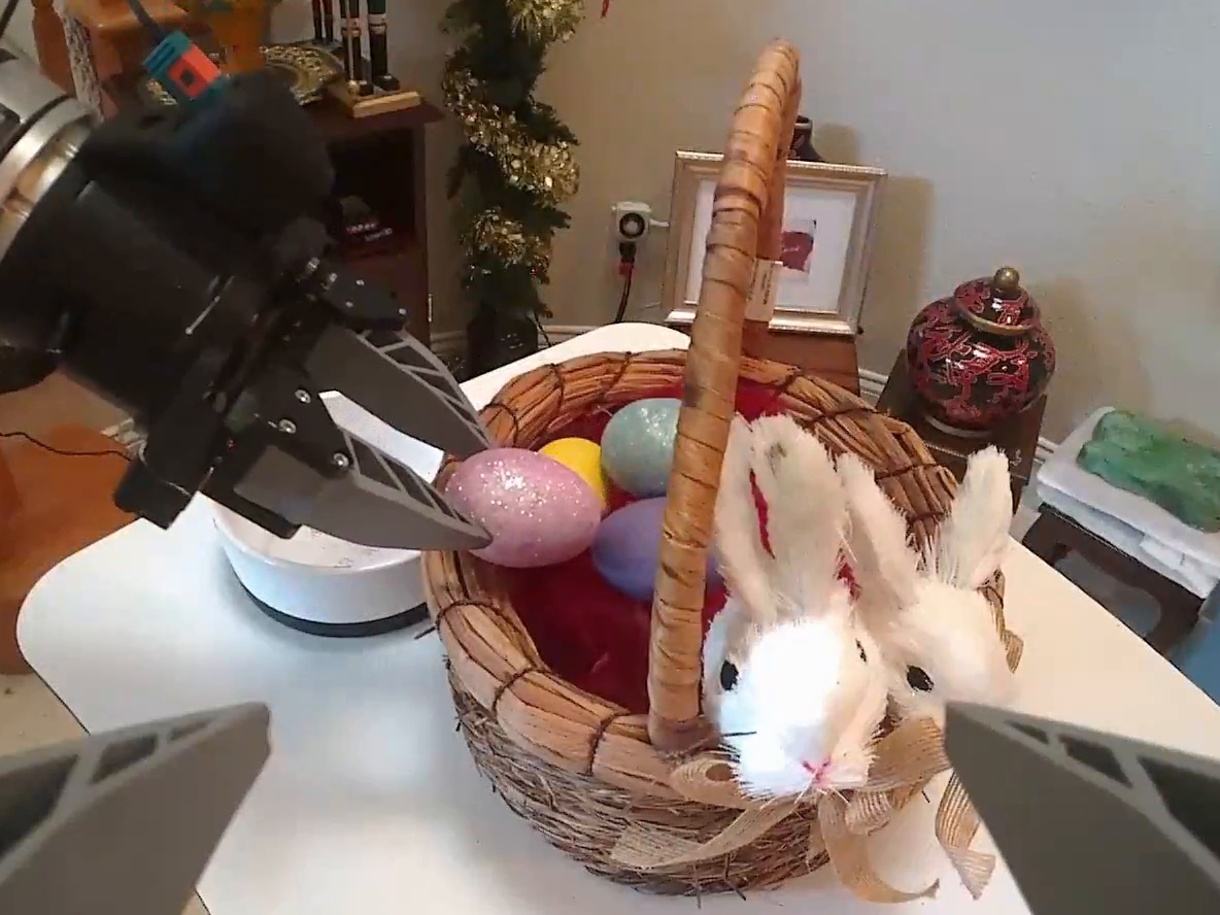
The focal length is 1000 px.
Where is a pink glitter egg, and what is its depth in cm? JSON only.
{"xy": [529, 509], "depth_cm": 34.1}
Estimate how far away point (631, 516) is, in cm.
37.4
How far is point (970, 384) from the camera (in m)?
1.414
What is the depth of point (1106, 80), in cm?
135.7
